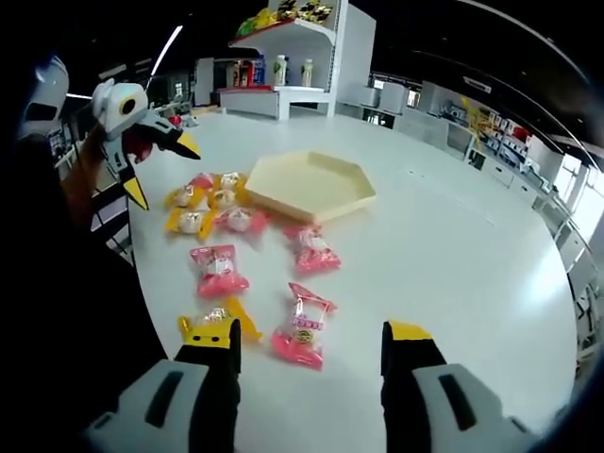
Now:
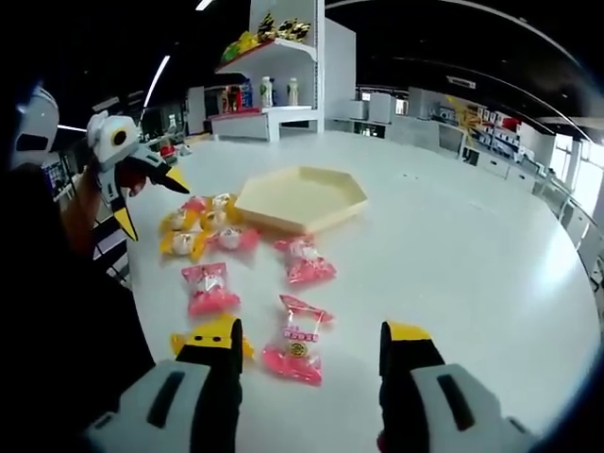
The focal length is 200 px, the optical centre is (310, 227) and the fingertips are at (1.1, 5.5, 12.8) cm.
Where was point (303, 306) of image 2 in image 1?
[311, 296]
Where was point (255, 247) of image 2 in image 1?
[263, 232]
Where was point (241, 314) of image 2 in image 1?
[249, 300]
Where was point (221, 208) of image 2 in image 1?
[230, 187]
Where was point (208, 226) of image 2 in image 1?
[215, 205]
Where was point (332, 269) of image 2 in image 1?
[337, 260]
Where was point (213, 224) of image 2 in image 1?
[222, 203]
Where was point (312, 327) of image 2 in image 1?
[318, 315]
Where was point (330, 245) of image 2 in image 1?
[336, 236]
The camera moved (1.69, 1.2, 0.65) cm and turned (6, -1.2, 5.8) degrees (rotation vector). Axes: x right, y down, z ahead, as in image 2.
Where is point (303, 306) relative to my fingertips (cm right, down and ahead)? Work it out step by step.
In image 1: (311, 296)
Lens distortion: small
Without the rotation = (311, 296) rotated by (-6, 1.2, -5.8) degrees = (324, 320)
Parallax in x = 324 - 303 = 21 px
Pixels from centre = 324 - 310 = 14 px
Depth = (focal length · move right - pixels from centre · move ahead) / parallax = (200 · 1.69 - 14 · 0.65) / 21 = (338 - 9.1) / 21 = 328.9 / 21 = 15.7 cm
Right of the camera ≈ -0.6 cm
Down from the camera ≈ 6.6 cm
From the fingertips = (right, down, depth) - fingertips = (-0.6, 6.6, 15.7) - (1.1, 5.5, 12.8) = (-1.7, 1.1, 2.9) cm
Between the fingers? no
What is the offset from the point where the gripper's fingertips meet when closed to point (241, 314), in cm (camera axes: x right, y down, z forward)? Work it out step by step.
In image 1: (249, 300)
Lens distortion: too large to triangulate
Depth ≈ 16.3 cm
Right of the camera ≈ -6.4 cm
Down from the camera ≈ 8.1 cm
From the fingertips = (right, down, depth) - fingertips = (-6.4, 8.1, 16.3) - (1.1, 5.5, 12.8) = (-7.5, 2.6, 3.5) cm
Between the fingers? no
